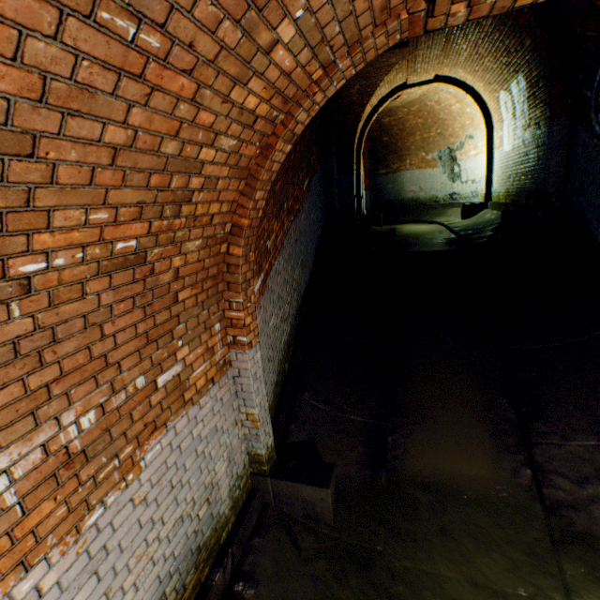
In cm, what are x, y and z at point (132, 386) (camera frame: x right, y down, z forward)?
(-108, 56, 193)

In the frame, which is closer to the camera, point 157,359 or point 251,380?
point 157,359

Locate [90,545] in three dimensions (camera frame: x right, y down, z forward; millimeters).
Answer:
(-1189, 1391, 1702)

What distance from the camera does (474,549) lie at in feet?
10.4

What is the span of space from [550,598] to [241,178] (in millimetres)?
4719

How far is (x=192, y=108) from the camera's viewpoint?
146 cm

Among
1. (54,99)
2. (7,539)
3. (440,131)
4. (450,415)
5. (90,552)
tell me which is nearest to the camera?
(54,99)

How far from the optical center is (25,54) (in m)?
0.83

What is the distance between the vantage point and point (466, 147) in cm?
1185

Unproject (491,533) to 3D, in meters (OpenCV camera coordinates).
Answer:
(2.07, 2.52, 3.23)

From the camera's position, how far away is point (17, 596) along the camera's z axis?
54.2 inches

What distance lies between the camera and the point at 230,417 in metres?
3.09

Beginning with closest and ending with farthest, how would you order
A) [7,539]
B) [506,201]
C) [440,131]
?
[7,539] < [506,201] < [440,131]

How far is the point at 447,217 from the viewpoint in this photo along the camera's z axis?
12.5 metres

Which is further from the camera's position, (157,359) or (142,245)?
(157,359)

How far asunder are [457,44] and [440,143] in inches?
230

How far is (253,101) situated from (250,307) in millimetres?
1765

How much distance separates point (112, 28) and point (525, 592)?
16.4ft

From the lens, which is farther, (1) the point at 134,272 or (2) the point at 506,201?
(2) the point at 506,201

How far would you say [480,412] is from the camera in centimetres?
412

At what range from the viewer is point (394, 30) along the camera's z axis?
190 centimetres

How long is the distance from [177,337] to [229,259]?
0.83m

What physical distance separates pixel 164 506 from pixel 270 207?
324cm
